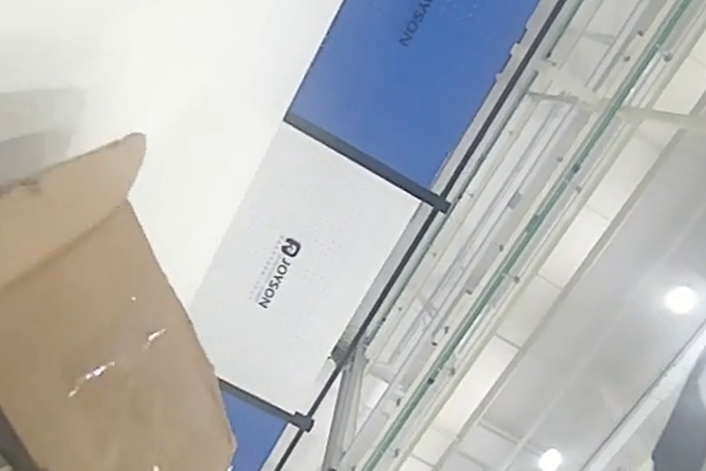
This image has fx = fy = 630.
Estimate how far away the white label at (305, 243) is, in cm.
337.6
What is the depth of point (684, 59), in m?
4.151
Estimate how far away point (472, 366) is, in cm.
580.2
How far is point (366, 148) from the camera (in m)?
2.939
